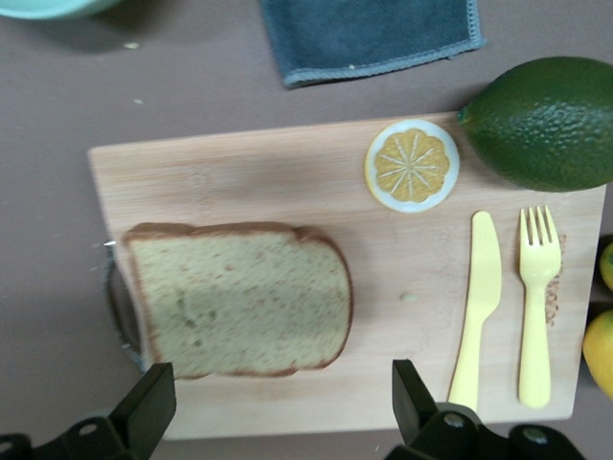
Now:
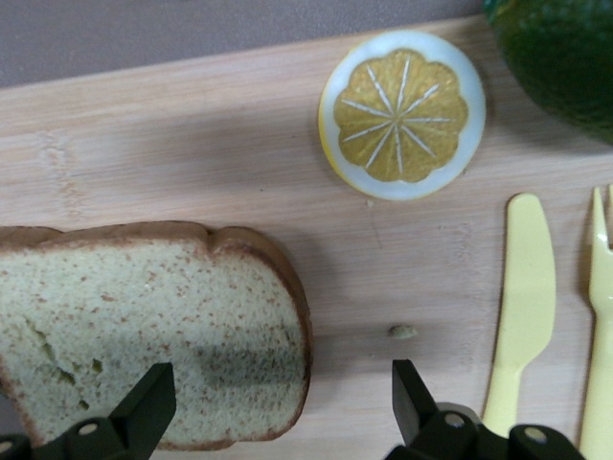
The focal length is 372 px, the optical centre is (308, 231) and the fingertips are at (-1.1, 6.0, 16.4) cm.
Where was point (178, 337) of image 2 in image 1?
[270, 295]
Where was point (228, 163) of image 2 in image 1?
[307, 187]
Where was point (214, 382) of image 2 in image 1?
[289, 327]
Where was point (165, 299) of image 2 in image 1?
[265, 270]
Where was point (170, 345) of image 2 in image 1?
[264, 300]
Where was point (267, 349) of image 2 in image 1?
[326, 303]
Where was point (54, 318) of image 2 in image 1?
[191, 281]
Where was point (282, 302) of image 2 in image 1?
[339, 272]
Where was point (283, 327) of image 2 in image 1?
[338, 288]
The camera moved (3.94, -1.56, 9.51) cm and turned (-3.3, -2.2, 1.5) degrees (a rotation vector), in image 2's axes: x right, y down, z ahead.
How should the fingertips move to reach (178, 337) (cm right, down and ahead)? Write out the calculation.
Same point in image 1: (270, 295)
Lens distortion: small
Without the rotation = (270, 295) rotated by (3.3, 2.2, -1.5) degrees = (286, 274)
Parallax in x = 286 - 178 = 108 px
Pixels from centre = 286 - 308 = -22 px
Depth = (focal length · move right - pixels from centre · move ahead) / parallax = (372 · 3.94 - (-22) · 9.51) / 108 = (1465.68 - (-209.22)) / 108 = 1674.9 / 108 = 15.5 cm
Right of the camera = (x - centre x) · depth / focal length = (178 - 308) · 15.5 / 372 = -5.4 cm
Down from the camera = (y - centre y) · depth / focal length = (337 - 231) · 15.5 / 372 = 4.4 cm
Offset = (right, down, depth) - fingertips = (-5.4, 4.4, 15.5) - (-1.1, 6.0, 16.4) = (-4.3, -1.6, -0.9) cm
Is that point where the fingertips would close? maybe
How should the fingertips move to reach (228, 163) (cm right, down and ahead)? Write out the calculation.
Same point in image 1: (307, 187)
Lens distortion: small
Without the rotation = (307, 187) rotated by (3.3, 2.2, -1.5) degrees = (320, 165)
Parallax in x = 320 - 228 = 92 px
Pixels from centre = 320 - 308 = 12 px
Depth = (focal length · move right - pixels from centre · move ahead) / parallax = (372 · 3.94 - 12 · 9.51) / 92 = (1465.68 - 114.12) / 92 = 1351.56 / 92 = 14.7 cm
Right of the camera = (x - centre x) · depth / focal length = (228 - 308) · 14.7 / 372 = -3.2 cm
Down from the camera = (y - centre y) · depth / focal length = (163 - 231) · 14.7 / 372 = -2.7 cm
Offset = (right, down, depth) - fingertips = (-3.2, -2.7, 14.7) - (-1.1, 6.0, 16.4) = (-2.1, -8.7, -1.7) cm
Is that point where the fingertips would close? no
